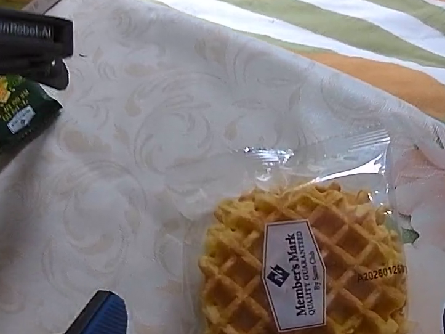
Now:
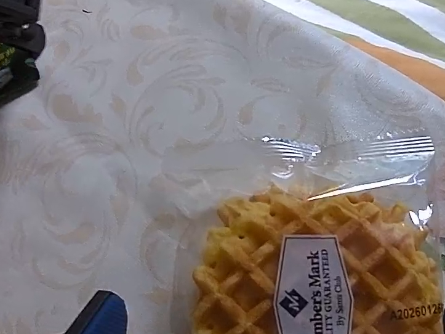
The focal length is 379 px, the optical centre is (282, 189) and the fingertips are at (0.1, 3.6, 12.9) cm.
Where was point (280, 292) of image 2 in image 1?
[267, 268]
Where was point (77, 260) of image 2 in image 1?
[101, 266]
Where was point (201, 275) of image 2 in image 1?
[204, 262]
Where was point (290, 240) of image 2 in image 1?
[271, 227]
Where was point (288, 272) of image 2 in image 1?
[271, 252]
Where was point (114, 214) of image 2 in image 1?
[129, 225]
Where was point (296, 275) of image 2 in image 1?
[278, 254]
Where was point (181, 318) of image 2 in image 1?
[193, 301]
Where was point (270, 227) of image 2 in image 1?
[255, 219]
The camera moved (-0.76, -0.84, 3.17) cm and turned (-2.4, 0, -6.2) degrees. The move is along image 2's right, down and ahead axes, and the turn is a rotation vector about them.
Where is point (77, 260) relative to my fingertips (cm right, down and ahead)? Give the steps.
In image 1: (101, 266)
Lens distortion: too large to triangulate
Depth ≈ 13.7 cm
Right of the camera ≈ -8.4 cm
Down from the camera ≈ 2.9 cm
Offset = (right, down, depth) − fingertips = (-8.4, 2.9, 13.7) − (0.1, 3.6, 12.9) = (-8.5, -0.7, 0.8) cm
Would closing now pinch that exact spot? no
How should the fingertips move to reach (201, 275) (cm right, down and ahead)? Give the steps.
In image 1: (204, 262)
Lens distortion: small
Without the rotation = (204, 262) rotated by (2.4, 0, 6.2) degrees = (198, 237)
Shift in y = 237 − 275 = -38 px
Pixels from centre = 237 − 189 = 48 px
Depth = (focal length × move down − pixels from centre × move ahead) ÷ shift = (379 × (-0.84) − 48 × 3.17) ÷ (-38) = (-318.36 − 152.16) ÷ (-38) = -470.52 ÷ (-38) = 12.4 cm
Right of the camera = (x − centre x) × depth ÷ focal length = (201 − 282) × 12.4 ÷ 379 = -2.7 cm
Down from the camera = (y − centre y) × depth ÷ focal length = (275 − 189) × 12.4 ÷ 379 = 2.8 cm
Offset = (right, down, depth) − fingertips = (-2.7, 2.8, 12.4) − (0.1, 3.6, 12.9) = (-2.8, -0.8, -0.5) cm
Would closing now pinch that exact spot? maybe
